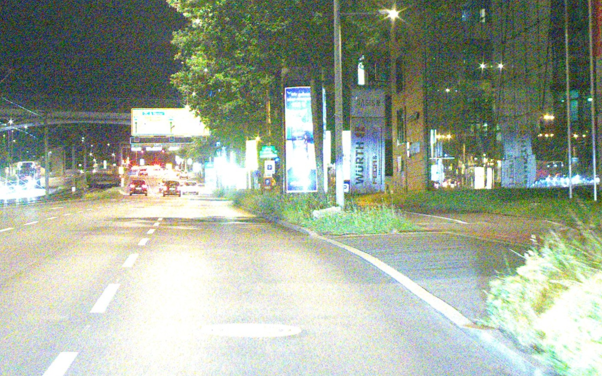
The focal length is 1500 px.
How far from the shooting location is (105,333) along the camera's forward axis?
12.3m

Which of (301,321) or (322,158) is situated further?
(322,158)

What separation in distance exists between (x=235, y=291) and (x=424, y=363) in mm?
5557

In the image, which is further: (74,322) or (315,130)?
(315,130)

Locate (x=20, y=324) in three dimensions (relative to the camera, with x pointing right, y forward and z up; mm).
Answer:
(-2420, 12904, -1168)

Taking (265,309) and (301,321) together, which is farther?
(265,309)

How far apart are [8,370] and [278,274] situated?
859 centimetres

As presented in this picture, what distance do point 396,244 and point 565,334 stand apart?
15520 millimetres

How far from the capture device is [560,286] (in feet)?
37.3

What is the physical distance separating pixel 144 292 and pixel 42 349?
4633mm

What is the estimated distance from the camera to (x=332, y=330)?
1293 centimetres

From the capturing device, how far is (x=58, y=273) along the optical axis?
61.3 feet

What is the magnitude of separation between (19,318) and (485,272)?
636 centimetres

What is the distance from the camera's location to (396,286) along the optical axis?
55.1 feet

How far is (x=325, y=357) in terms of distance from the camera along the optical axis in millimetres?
11104

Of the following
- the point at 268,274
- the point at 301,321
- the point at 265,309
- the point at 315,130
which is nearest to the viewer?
the point at 301,321

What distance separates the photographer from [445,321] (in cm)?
1351

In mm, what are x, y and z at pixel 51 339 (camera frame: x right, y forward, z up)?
(-1984, 11904, -1198)

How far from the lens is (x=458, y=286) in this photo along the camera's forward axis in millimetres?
16272

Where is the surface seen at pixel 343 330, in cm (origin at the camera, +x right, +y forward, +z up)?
(36, 1289, -121)

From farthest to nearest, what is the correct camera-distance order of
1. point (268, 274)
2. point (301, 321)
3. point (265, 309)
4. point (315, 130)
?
1. point (315, 130)
2. point (268, 274)
3. point (265, 309)
4. point (301, 321)

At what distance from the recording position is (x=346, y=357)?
11137mm

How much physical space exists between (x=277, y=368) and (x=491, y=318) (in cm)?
345
